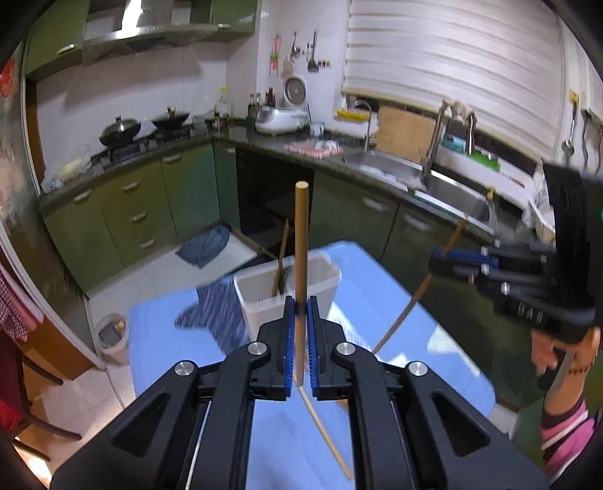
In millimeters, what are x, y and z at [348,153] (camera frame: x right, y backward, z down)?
(252, -1112, -479)

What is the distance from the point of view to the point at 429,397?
5.0cm

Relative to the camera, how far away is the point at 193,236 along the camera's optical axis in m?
1.757

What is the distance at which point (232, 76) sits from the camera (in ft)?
5.363

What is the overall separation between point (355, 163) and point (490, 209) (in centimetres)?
68.8

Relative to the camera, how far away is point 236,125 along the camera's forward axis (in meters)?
1.677

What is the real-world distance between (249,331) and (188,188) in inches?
57.49

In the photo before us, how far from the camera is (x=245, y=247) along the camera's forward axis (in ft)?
5.811

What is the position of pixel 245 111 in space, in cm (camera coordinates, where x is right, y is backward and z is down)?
(-47.4, -174.5, -118.7)

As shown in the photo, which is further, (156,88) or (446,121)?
(156,88)

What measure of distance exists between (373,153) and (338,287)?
0.975 metres

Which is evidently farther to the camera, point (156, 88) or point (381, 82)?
point (156, 88)

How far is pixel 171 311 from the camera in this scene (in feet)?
1.411

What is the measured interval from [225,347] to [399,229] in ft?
2.445

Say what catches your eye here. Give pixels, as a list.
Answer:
- light chopstick (302,242)

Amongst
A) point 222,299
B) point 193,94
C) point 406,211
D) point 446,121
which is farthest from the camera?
point 193,94

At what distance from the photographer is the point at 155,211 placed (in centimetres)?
135.4

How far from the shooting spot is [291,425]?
11.14 inches
